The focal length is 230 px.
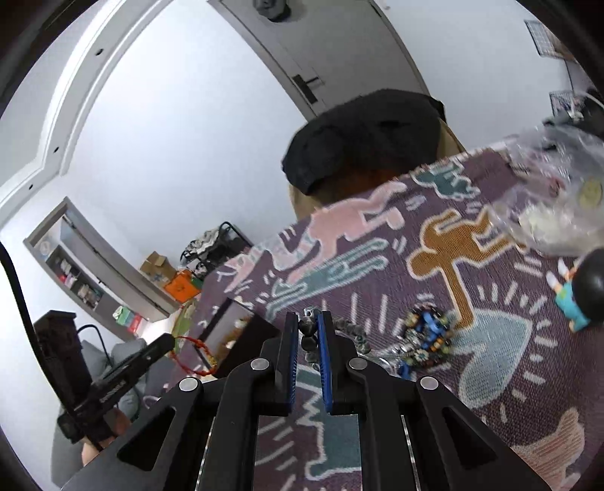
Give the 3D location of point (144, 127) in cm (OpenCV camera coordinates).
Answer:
(-132.9, -108.7, 133.6)

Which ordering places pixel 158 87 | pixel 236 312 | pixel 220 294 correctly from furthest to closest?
1. pixel 158 87
2. pixel 220 294
3. pixel 236 312

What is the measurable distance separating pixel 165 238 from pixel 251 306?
85.85 inches

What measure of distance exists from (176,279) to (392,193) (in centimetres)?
254.8

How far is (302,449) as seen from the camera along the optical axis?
0.657 ft

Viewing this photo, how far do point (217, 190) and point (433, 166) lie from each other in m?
1.74

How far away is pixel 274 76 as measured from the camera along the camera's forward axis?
3.838 feet

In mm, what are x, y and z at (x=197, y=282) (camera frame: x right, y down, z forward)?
(-1159, 239, 2306)

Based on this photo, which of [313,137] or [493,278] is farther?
[313,137]

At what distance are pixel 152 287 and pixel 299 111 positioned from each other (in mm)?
2512

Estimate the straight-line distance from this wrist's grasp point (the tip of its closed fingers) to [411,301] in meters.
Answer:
0.18

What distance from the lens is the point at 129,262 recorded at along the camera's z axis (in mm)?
2245

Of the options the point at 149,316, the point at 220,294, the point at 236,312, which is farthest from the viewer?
the point at 149,316

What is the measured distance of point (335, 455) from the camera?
179 mm

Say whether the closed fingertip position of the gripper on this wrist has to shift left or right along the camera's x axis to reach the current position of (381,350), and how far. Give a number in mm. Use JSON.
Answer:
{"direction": "right", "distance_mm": 86}

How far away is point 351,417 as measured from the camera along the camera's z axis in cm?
20.4

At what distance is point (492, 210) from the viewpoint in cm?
22.4

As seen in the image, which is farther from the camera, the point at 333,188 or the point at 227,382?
the point at 333,188

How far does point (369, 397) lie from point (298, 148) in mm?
683

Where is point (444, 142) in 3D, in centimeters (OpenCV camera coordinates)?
(34.5, -29.2, 45.2)

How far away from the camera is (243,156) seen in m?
1.58

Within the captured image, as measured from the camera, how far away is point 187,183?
1716 millimetres

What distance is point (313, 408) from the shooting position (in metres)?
0.23

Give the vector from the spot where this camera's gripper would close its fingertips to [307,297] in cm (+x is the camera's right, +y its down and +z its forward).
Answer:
(0.2, 2.4, 24.3)

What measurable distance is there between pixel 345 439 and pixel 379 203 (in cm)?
38.4

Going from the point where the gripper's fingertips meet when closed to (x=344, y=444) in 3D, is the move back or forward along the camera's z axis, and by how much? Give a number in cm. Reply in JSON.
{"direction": "forward", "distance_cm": 5.6}

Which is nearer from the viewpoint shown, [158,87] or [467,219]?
[467,219]
